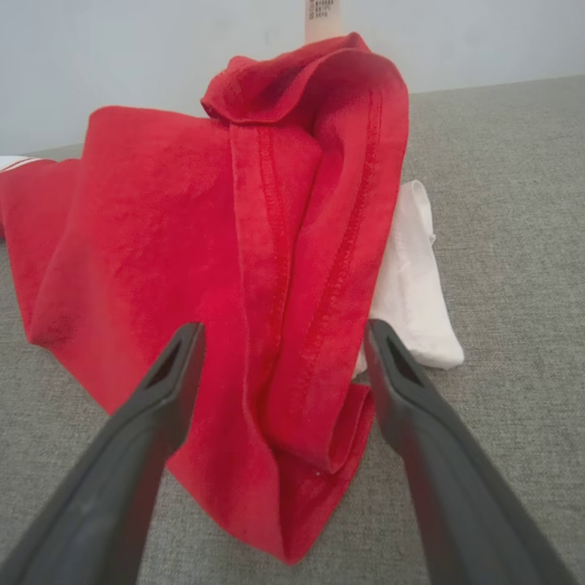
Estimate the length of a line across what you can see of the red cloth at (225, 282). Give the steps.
Actual size ≈ 18.3 cm
Endpoints: (105, 408), (406, 96)
Size in the image = sqrt((406 - 105)^2 + (408 - 96)^2) = 434 px
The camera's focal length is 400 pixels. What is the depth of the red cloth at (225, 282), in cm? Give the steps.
Depth = focal length * actual size / size in the image = 400 * 18.3 / 434 = 16.9 cm
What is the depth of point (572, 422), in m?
0.135
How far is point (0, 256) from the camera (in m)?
0.256
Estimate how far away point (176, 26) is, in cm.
47.9
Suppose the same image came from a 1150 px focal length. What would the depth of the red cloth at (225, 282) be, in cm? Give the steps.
Depth = focal length * actual size / size in the image = 1150 * 18.3 / 434 = 48.5 cm
